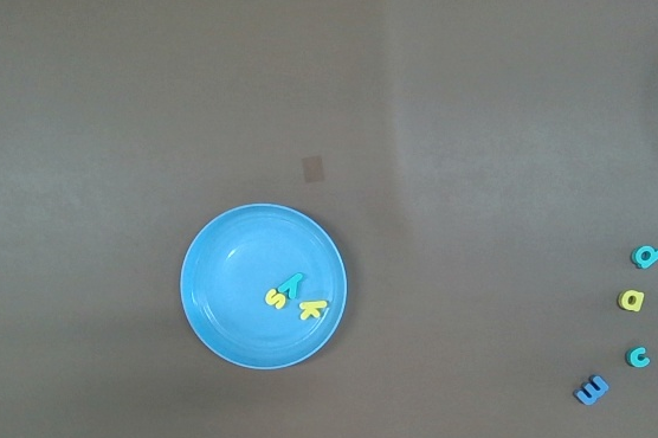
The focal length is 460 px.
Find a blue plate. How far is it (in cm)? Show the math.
Pixel: (252, 246)
Edge pixels: (180, 286), (346, 286)
Span in pixels = 346 - 180 = 166 px
Real span ≈ 19.6 cm
Distance from the camera = focal length * real span / span in pixels = 460 * 19.6 / 166 = 54.3 cm
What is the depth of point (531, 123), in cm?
53.8
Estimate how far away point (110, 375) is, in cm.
58.2
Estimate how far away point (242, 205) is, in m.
0.556
